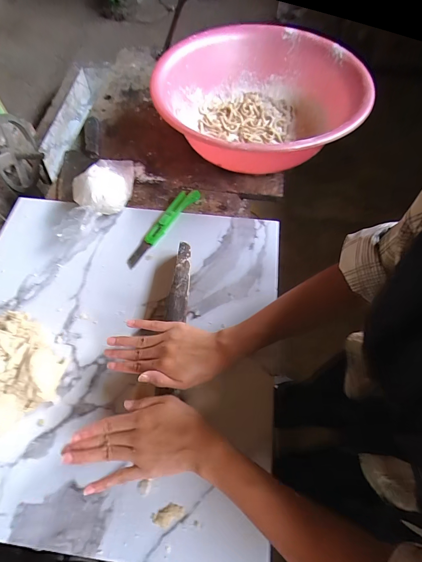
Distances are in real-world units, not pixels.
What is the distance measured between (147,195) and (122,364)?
344 mm

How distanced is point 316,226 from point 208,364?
1.341 meters

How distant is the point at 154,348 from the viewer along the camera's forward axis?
0.387 m

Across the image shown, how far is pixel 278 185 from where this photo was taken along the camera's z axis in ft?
1.971

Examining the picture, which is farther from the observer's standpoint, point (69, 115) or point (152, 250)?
point (69, 115)

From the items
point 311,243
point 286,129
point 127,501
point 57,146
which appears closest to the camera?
point 127,501

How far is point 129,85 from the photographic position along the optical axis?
29.65 inches

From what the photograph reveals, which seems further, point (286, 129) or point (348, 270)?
point (286, 129)

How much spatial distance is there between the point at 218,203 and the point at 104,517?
0.507 metres

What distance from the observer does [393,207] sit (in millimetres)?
1621

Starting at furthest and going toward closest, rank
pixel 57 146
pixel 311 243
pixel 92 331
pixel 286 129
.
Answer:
pixel 57 146 > pixel 311 243 > pixel 286 129 > pixel 92 331

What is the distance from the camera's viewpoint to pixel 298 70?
70.5 cm

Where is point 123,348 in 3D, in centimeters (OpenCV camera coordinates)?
(-11.8, 9.2, 40.3)

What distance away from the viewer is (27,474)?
1.208ft

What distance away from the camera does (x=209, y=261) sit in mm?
504

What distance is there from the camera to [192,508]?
1.149 feet

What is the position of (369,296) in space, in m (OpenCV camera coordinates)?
(0.185, 0.018, 0.348)

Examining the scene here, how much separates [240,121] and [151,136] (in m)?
0.208

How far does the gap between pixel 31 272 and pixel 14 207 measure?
6.18 inches

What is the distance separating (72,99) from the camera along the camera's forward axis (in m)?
1.899

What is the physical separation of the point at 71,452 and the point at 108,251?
1.015 ft

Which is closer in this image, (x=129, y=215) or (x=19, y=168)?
(x=129, y=215)

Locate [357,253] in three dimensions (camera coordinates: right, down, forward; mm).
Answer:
(172, -32, 349)
